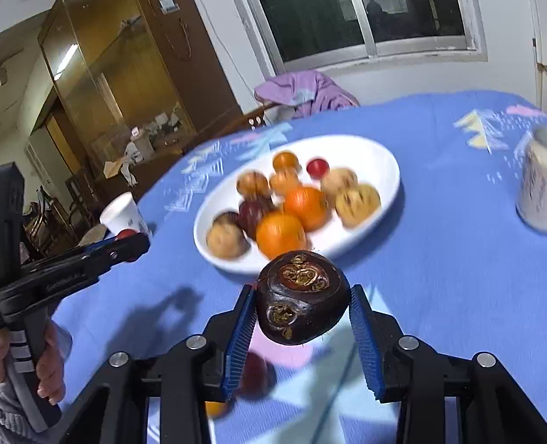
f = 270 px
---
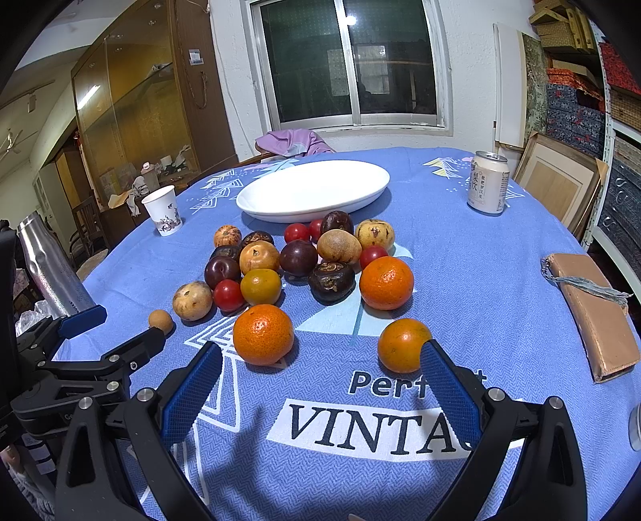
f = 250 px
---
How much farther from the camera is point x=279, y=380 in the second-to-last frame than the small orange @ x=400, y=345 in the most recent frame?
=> 38 millimeters
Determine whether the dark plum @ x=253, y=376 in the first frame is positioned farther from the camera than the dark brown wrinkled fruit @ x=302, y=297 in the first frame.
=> yep
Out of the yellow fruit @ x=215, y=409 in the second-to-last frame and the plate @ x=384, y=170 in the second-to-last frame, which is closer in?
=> the yellow fruit
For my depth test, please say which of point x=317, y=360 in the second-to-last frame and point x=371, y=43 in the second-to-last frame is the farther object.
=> point x=371, y=43 in the second-to-last frame
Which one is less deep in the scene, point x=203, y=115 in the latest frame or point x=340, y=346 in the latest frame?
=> point x=340, y=346 in the latest frame
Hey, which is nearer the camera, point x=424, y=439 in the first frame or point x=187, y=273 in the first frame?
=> point x=424, y=439 in the first frame
